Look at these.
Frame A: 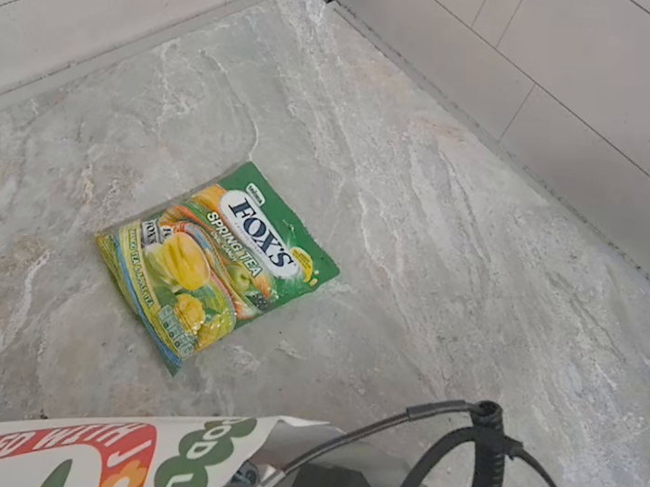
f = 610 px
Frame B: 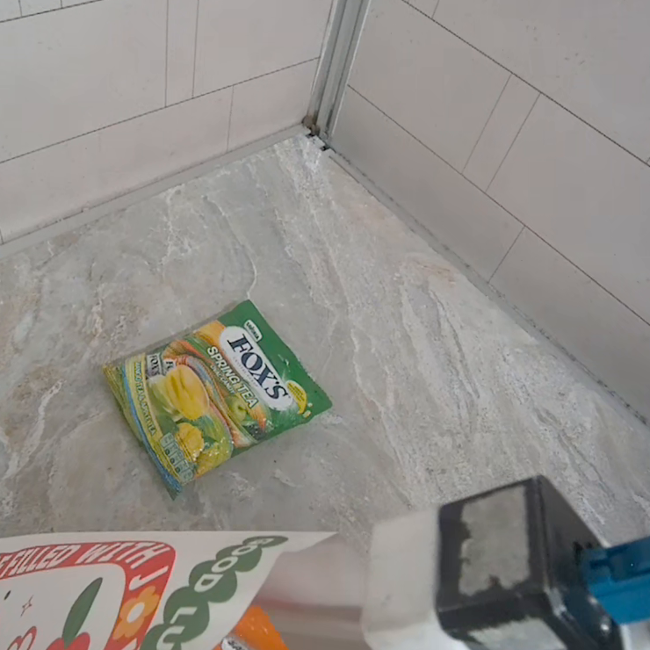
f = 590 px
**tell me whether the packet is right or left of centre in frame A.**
left

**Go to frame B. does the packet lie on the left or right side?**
left

